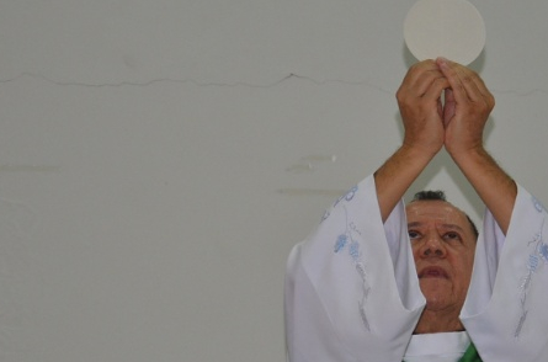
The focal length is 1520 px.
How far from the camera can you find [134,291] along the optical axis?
18.3 feet

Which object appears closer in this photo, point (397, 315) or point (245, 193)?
point (397, 315)

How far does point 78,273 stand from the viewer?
5.61m

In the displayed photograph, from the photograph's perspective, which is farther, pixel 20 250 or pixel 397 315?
pixel 20 250

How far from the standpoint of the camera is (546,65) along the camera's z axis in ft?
19.1

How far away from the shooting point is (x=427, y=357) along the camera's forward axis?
14.6 feet

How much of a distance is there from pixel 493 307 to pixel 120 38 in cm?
224

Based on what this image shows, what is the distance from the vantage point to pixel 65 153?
5.74m

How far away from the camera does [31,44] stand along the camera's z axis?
19.3 ft

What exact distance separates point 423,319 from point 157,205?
1458 mm

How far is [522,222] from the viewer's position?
4.25m

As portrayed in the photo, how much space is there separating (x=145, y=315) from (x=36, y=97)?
0.94 m

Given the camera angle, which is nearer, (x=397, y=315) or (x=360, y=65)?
(x=397, y=315)

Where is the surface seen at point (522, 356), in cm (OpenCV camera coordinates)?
(70, 49, 421)

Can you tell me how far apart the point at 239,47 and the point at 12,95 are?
34.2 inches

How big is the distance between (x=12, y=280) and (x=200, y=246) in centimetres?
69

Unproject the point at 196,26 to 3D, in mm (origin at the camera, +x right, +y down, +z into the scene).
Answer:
(-295, -590, 5864)

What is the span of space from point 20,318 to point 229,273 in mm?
771

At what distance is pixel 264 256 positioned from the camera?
561 cm

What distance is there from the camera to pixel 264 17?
5.87m

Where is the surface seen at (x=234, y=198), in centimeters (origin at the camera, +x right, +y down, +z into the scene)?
(-15, 7, 567)
